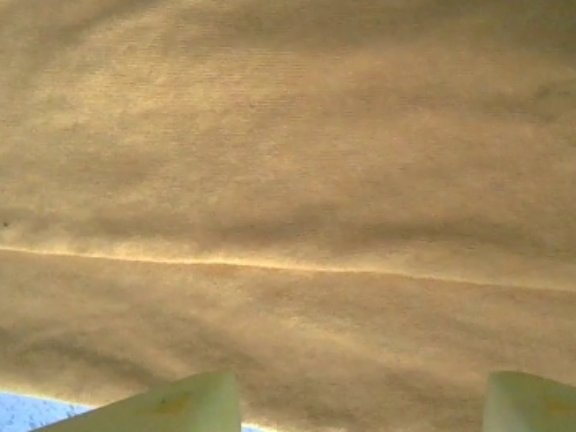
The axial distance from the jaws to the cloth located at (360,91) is 7 centimetres.
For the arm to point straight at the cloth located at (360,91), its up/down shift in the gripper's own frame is 2 centimetres up.
